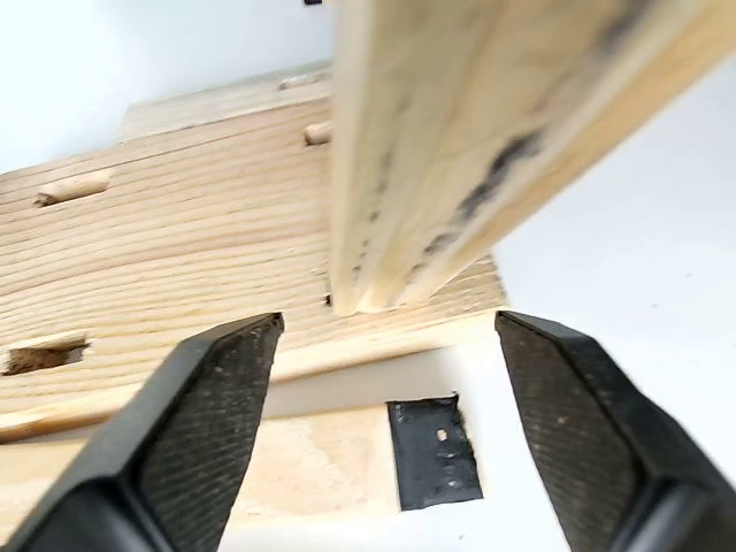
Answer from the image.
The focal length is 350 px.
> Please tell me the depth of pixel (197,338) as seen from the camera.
approximately 7.1 centimeters
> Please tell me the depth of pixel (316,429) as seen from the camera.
approximately 12.5 centimeters
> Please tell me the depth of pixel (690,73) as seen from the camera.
approximately 4.5 centimeters
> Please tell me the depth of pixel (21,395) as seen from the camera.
approximately 13.7 centimeters
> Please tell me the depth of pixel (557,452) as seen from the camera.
approximately 6.9 centimeters
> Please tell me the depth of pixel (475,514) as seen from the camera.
approximately 12.5 centimeters
